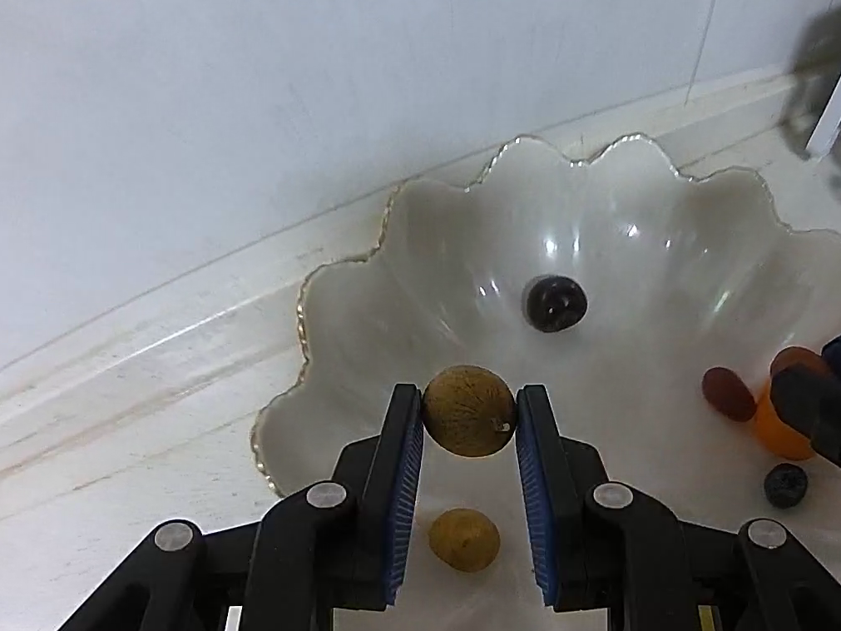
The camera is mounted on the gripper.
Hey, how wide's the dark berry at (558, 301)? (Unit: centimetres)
3.2
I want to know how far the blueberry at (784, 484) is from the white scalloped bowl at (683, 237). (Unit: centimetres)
13.9
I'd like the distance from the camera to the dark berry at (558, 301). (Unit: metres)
0.243
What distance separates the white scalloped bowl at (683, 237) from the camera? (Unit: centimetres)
25.7
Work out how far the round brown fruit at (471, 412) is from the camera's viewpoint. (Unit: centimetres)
11.7
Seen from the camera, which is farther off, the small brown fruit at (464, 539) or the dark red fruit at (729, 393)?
dark red fruit
